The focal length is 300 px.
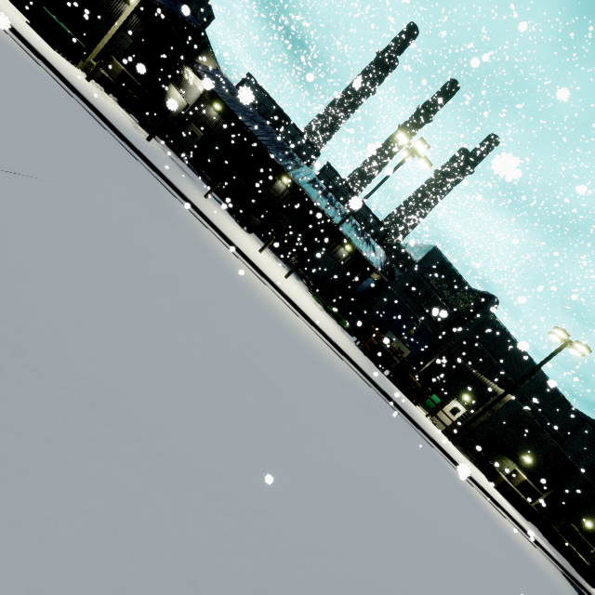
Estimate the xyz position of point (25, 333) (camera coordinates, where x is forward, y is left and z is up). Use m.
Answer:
(2.36, 2.16, -0.28)

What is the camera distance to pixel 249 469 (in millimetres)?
3170

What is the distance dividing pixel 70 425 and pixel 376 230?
117 feet

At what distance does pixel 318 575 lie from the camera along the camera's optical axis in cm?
281

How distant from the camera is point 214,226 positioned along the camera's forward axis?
39.0 feet

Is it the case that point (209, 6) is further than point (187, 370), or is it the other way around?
point (209, 6)

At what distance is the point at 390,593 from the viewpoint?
3.45 meters

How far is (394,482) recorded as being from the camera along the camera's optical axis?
640 centimetres

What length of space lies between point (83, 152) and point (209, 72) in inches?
960

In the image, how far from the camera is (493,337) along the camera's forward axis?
27.0 m

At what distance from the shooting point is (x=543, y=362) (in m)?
18.9

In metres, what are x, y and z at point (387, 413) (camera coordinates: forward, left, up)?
(11.70, -3.53, -4.55)

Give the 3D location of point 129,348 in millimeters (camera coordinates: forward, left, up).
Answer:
(3139, 1770, -535)

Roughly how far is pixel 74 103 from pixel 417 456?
54.4 feet

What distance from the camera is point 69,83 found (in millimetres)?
10641

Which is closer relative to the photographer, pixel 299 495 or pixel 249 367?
pixel 299 495

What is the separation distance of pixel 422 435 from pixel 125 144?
57.5ft

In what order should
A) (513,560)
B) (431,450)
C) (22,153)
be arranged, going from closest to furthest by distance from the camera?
(22,153) → (513,560) → (431,450)

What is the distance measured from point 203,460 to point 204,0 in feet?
113

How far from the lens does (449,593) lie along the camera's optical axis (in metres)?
4.59

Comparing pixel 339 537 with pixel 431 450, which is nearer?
pixel 339 537

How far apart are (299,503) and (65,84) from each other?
48.8 ft

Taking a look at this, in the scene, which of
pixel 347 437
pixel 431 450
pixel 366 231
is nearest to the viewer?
pixel 347 437
